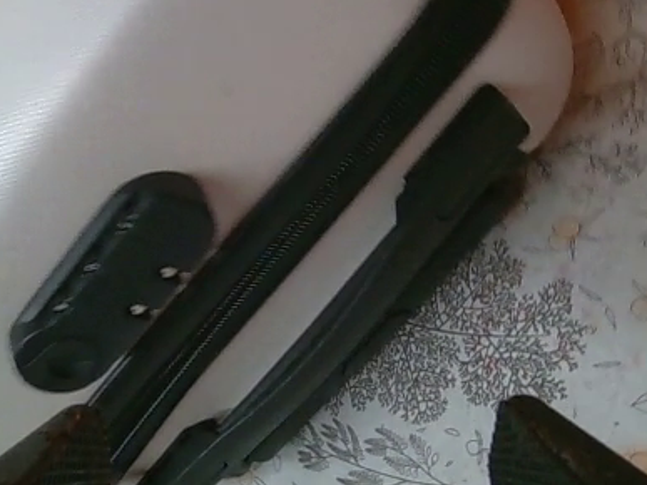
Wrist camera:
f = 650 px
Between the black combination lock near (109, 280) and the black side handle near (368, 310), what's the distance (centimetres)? 9.6 centimeters
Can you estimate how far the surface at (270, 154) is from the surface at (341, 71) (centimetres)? 3.2 centimeters
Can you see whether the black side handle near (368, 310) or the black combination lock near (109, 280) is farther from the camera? the black side handle
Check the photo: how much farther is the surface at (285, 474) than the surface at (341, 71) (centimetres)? 13.4 centimeters
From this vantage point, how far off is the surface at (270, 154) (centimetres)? 19.0 centimeters
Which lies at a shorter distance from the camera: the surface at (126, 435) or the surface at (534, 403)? the surface at (534, 403)
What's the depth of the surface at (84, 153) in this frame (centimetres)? 16.4 centimeters
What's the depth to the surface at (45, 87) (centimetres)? 15.4 centimeters
